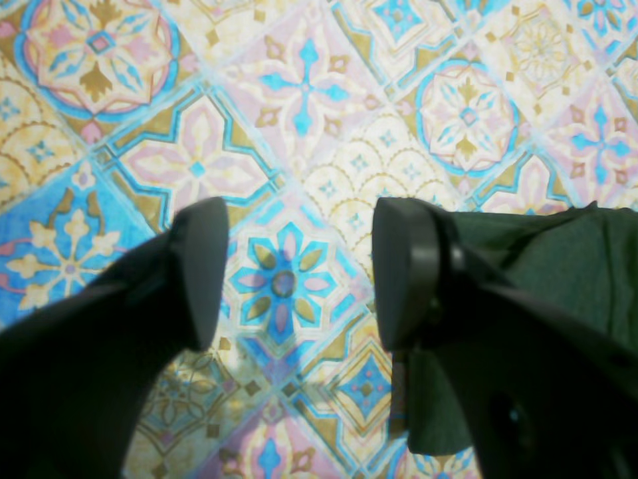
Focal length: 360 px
which of pixel [478, 106] and pixel [214, 189] does the camera see from farther away -> pixel [478, 106]
am i right that pixel [587, 112] is further from camera than pixel [222, 161] -> Yes
Is pixel [402, 90] more remote from the camera than pixel [455, 353]? -> Yes
How far is pixel [214, 189] away from pixel [222, 161]? In inches, please. -> 0.7
Does pixel [5, 26] fall at a range of less than 4.9 in from the camera? -> No
Say how far pixel [5, 26] is from pixel [478, 106]. In inches, please. -> 12.1
Measure the straight-line distance from pixel [455, 353] to pixel [587, 112]. In inches, please. -> 12.4
